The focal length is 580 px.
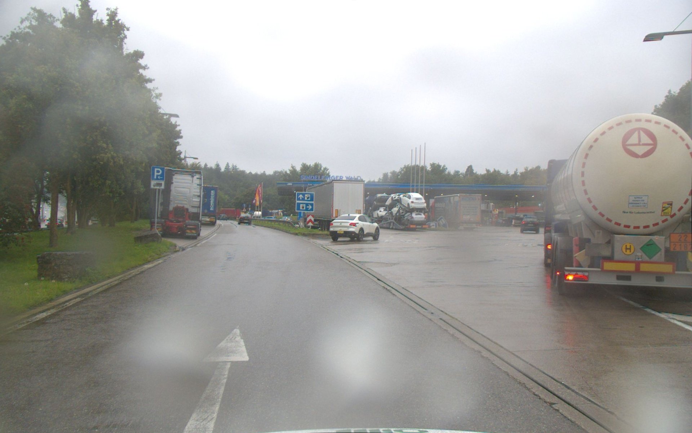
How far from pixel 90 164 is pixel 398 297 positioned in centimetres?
1271

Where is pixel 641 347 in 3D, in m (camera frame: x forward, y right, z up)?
(6.91, 3.44, -1.52)

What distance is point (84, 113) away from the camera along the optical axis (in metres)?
17.9

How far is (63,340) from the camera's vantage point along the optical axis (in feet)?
23.0

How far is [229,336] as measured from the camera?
7238 millimetres

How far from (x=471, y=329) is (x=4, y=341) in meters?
5.55

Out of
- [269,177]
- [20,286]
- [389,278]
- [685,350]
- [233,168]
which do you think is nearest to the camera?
[685,350]

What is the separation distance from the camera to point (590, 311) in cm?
991

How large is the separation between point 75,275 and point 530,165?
9.31m

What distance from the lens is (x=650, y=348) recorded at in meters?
6.95

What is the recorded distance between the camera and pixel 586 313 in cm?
991

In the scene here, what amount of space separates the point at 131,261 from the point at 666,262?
13937 millimetres

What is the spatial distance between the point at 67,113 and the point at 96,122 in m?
0.89

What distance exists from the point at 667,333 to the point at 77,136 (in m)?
17.3

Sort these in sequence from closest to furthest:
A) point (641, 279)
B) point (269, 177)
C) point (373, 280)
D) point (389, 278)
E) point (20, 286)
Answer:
point (641, 279) → point (20, 286) → point (373, 280) → point (389, 278) → point (269, 177)

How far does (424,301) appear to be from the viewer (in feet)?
34.6

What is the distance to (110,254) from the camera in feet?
60.3

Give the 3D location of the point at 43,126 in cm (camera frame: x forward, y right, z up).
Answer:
(1819, -964, 257)

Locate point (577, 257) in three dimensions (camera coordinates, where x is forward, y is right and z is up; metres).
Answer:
(9.80, 3.81, -0.72)

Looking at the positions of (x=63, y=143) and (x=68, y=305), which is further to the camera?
(x=63, y=143)

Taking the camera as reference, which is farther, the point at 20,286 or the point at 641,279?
the point at 20,286

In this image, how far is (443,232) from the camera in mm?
63590

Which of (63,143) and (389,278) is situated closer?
(389,278)
